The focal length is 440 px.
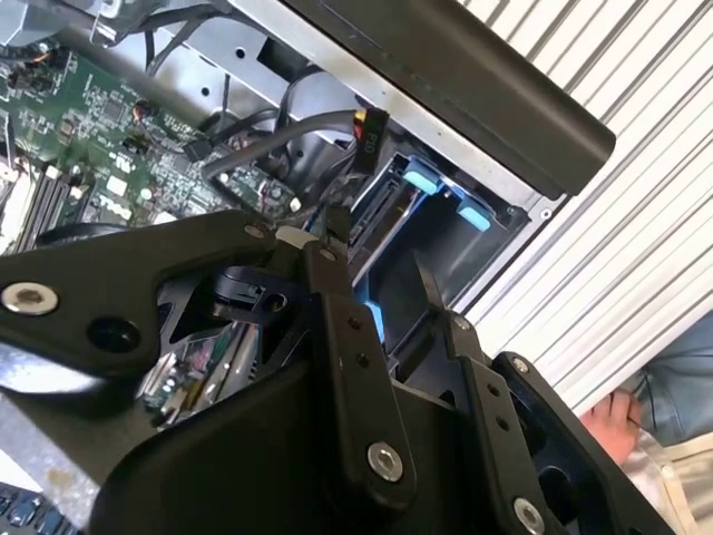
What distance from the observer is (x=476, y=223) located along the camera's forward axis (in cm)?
21.0

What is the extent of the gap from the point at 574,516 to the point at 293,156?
0.999ft

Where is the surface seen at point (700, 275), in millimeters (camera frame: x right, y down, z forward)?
(313, 9, 395)

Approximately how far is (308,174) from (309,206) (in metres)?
0.092

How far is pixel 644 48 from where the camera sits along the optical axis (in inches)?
12.56

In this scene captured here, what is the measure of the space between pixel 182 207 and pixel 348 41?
0.763ft

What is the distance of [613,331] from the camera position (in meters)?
0.423

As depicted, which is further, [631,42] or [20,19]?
[631,42]

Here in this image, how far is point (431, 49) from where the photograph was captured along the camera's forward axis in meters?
0.168

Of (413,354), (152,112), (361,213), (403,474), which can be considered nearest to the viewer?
(403,474)

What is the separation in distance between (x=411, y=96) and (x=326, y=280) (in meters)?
0.105

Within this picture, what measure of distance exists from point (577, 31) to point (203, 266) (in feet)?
1.115

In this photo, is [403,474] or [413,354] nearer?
[403,474]

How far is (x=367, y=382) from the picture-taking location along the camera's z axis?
0.076 m

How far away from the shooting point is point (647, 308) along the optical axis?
41.1cm

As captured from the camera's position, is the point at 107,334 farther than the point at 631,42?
No

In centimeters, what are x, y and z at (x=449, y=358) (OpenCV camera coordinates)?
(2.3, 2.3, 10.9)

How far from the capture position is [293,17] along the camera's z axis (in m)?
0.164

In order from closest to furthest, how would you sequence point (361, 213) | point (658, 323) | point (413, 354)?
1. point (413, 354)
2. point (361, 213)
3. point (658, 323)

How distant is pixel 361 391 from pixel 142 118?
309 millimetres

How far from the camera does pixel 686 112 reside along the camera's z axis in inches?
13.22

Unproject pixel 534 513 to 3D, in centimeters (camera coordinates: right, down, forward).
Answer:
(2.8, 3.8, 6.7)

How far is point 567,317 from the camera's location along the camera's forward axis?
16.38 inches
